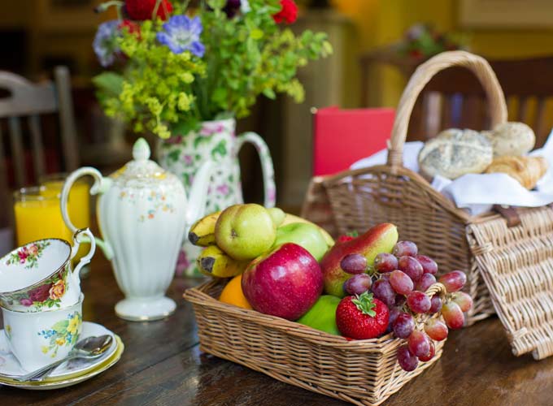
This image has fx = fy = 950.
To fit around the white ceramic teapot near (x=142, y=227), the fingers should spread 218 mm.
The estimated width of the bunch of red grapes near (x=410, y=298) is 117 mm.
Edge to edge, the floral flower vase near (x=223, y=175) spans 159 mm.
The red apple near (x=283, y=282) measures 80 mm across.
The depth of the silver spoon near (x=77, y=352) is 1005 mm.
